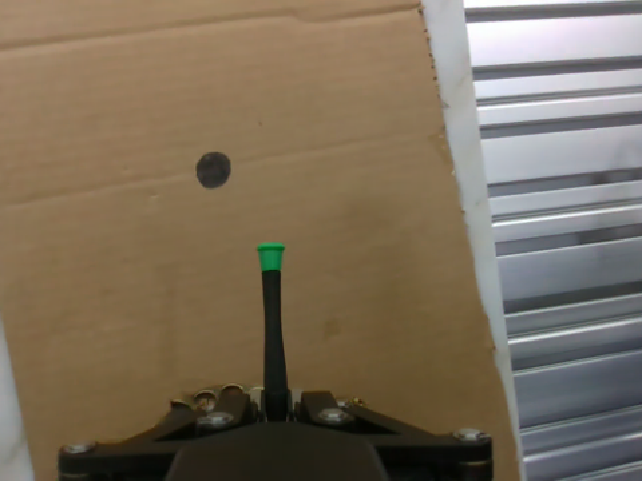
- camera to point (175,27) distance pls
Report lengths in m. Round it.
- Approximately 0.36m.
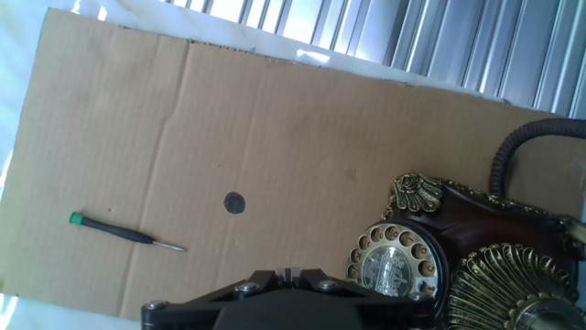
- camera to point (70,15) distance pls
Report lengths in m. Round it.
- Approximately 0.43m.
